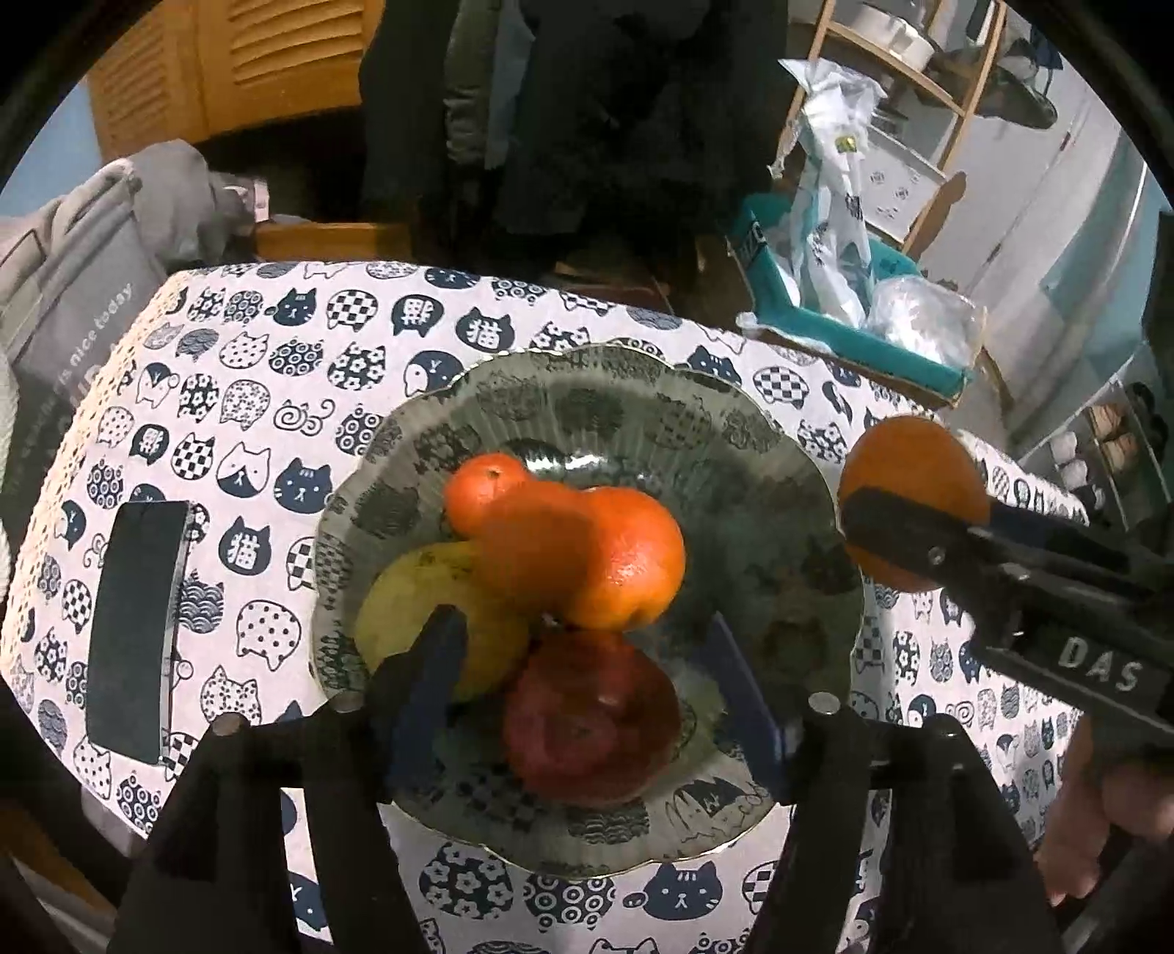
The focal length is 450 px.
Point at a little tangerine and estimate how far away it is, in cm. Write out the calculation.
Location: (483, 478)
Edges: (448, 519), (512, 457)
Span in pixels = sqrt((512 - 448)**2 + (519 - 457)**2) = 89 px
Actual span ~ 4.2 cm
Distance = focal length * actual span / span in pixels = 450 * 4.2 / 89 = 21.2 cm
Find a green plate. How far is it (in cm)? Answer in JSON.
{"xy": [593, 415], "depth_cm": 26.8}
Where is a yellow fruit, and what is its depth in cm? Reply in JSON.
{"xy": [430, 577], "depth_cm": 15.7}
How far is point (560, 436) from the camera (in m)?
0.26
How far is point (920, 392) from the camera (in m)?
0.46
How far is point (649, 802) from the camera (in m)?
0.17
